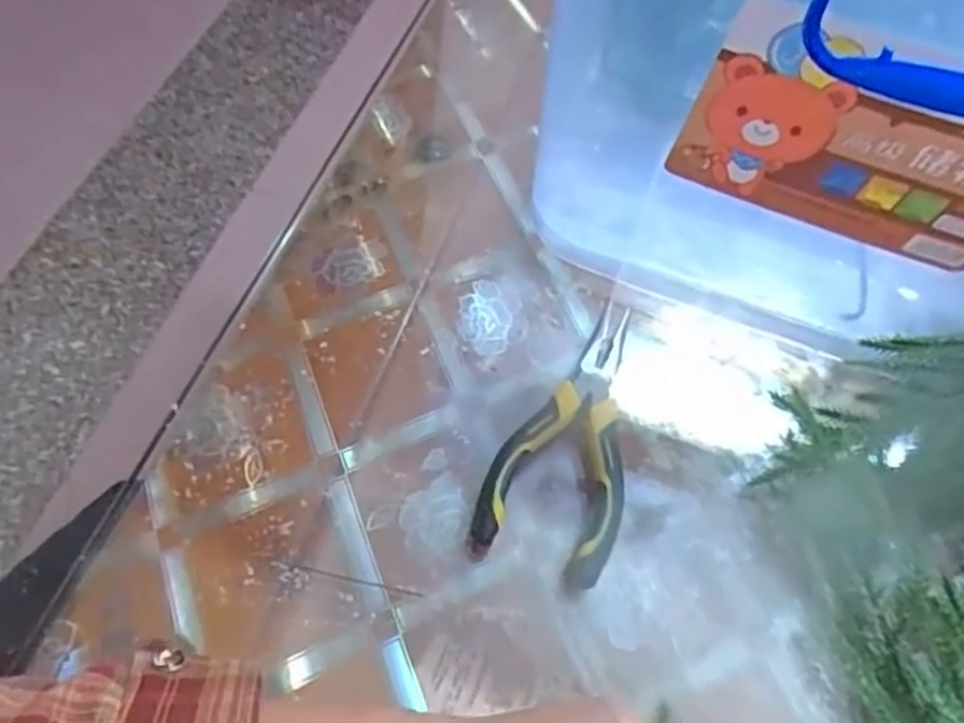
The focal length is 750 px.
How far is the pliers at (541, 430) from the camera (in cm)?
39.1
